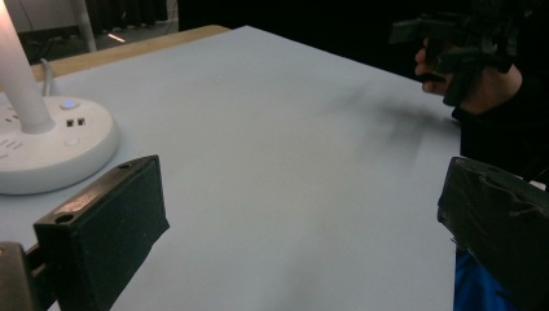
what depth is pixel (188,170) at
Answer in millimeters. Around 275mm.
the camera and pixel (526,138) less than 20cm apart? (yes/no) No.
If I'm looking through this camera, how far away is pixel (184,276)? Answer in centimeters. 19.5cm from the camera.
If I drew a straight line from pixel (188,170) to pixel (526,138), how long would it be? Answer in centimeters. Just about 44.5cm.
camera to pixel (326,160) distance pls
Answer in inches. It's roughly 12.6in from the lens.
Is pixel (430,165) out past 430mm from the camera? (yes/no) No.
